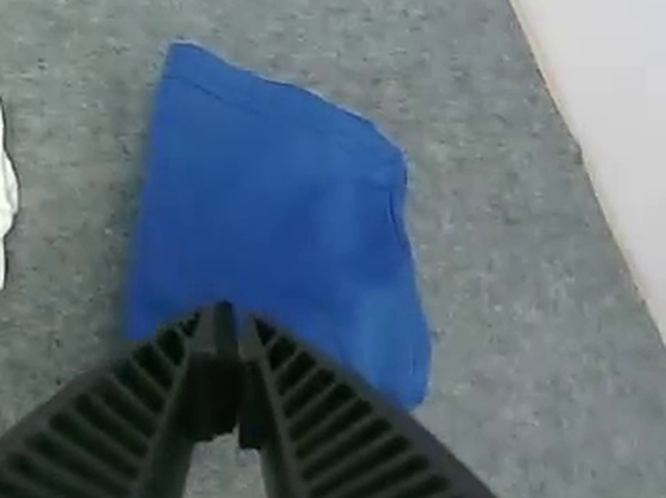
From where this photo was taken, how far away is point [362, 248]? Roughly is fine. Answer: About 42 centimeters
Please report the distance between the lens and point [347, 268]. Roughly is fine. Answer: About 41 centimeters
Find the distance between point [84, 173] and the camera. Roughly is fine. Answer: About 39 centimeters
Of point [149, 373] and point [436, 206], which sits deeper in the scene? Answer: Point [436, 206]
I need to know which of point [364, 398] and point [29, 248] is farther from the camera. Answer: Point [29, 248]
